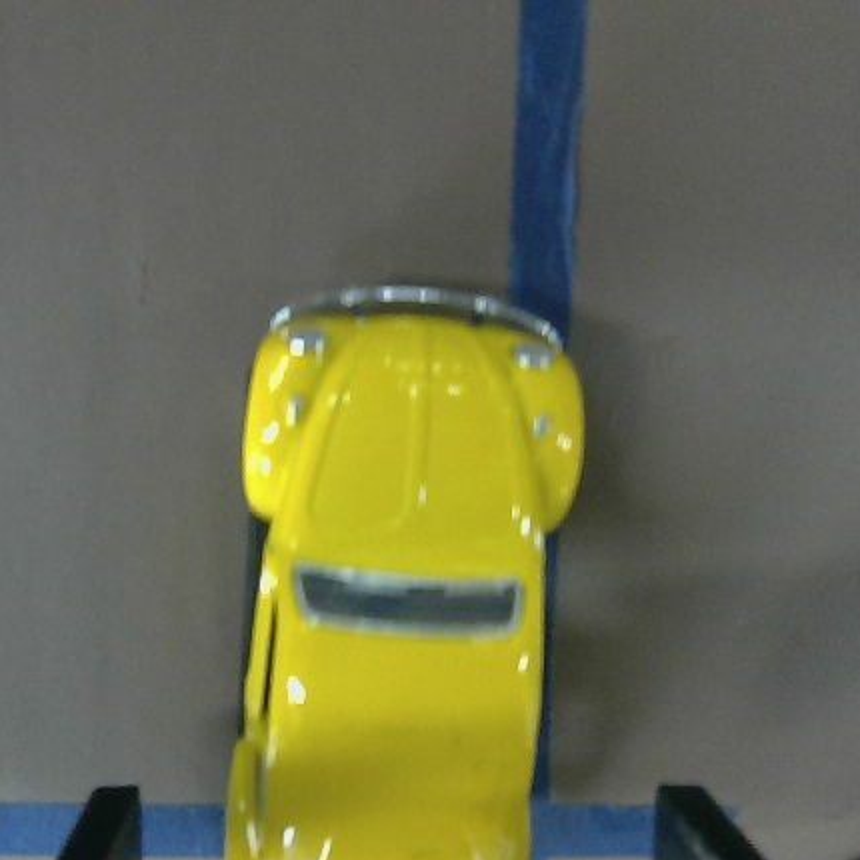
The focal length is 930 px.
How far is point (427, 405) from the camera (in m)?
0.126
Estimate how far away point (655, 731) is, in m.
0.159
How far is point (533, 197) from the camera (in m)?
0.144
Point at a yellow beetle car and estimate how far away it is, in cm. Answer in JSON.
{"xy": [411, 455], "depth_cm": 12.6}
